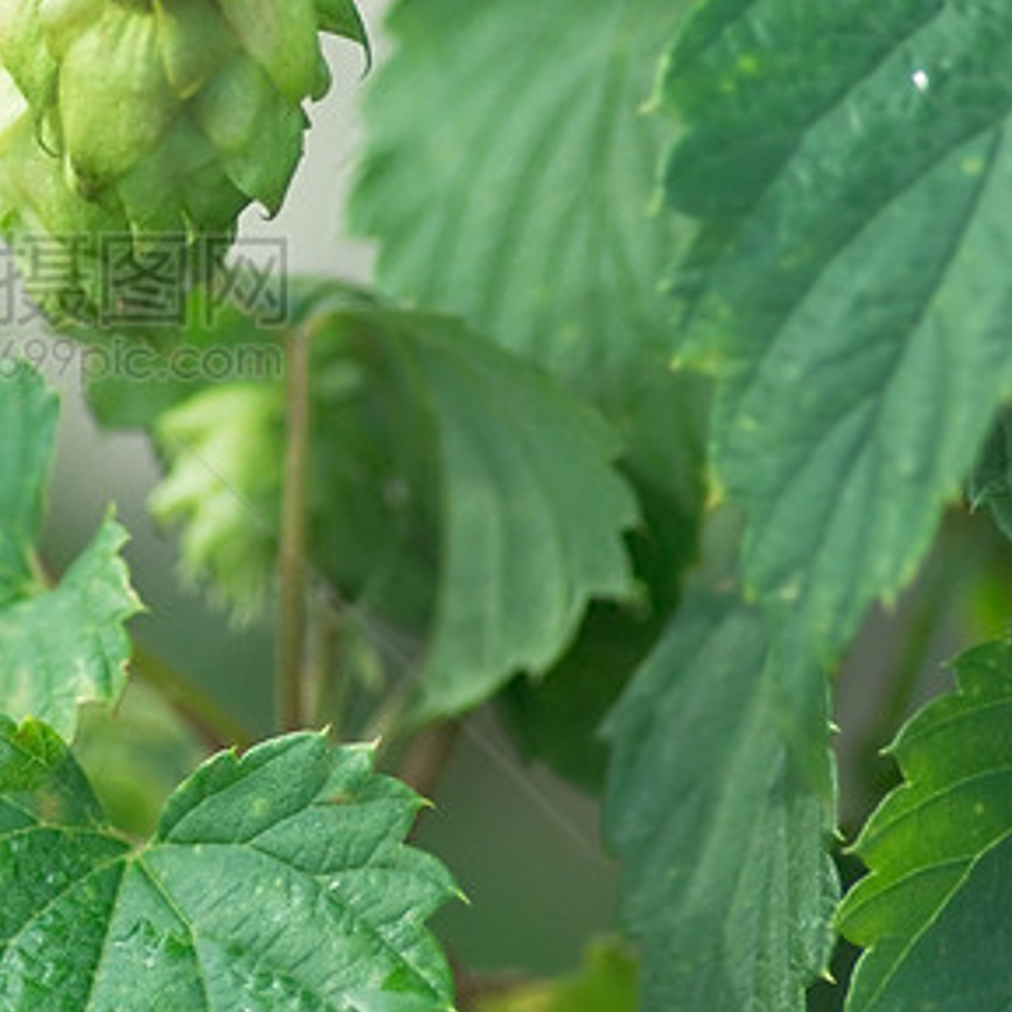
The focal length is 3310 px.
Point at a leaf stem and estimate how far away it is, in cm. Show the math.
Pixel: (292, 541)
Opposite edges: (295, 726), (306, 316)
Size in the image = √((306 − 295)² + (726 − 316)²) = 410 px
Physical size ≈ 3.2 cm
Depth = focal length × physical size / size in the image = 3310 × 3.2 / 410 = 25.8 cm
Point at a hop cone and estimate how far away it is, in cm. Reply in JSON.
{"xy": [134, 57], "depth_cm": 20.5}
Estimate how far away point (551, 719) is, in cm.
26.3
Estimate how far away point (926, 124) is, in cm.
19.1
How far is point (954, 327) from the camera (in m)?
0.187
